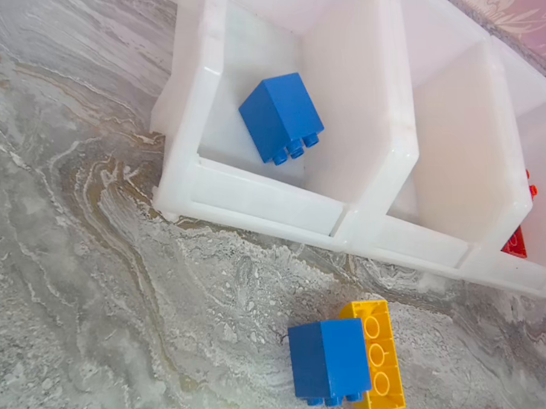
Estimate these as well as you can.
How much is the width of the blue lego @ (281, 119)? Roughly is fine. Spell it out.
=> forty-three millimetres
Could you tell me the width of the blue brick @ (330, 355)? Roughly is fine. Spell it out.
=> forty-three millimetres
depth from camera for the blue lego @ (281, 119)
Roughly is fine. Spell it out.
=> two hundred forty-two millimetres
Give the depth of the blue brick @ (330, 355) relative to the camera. Roughly is fine. Spell it out.
=> two hundred twenty-one millimetres
Distance from the blue brick @ (330, 355) to the blue lego @ (281, 119)? Roughly is fine. Spell it out.
=> one hundred thirty-one millimetres
